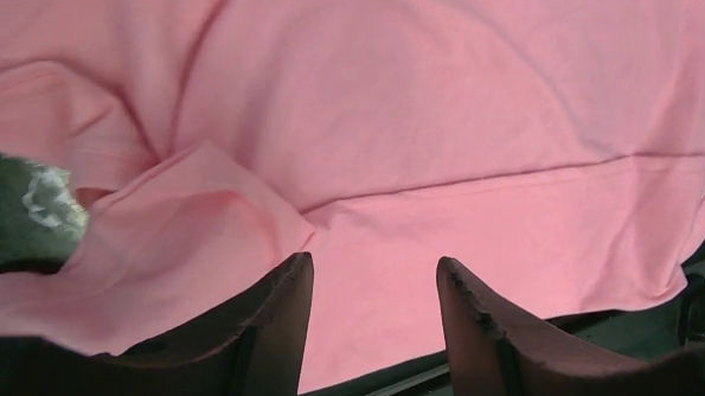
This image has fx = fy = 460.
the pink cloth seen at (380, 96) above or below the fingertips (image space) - above
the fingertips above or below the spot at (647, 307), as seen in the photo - above
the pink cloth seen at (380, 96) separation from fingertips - 135 mm
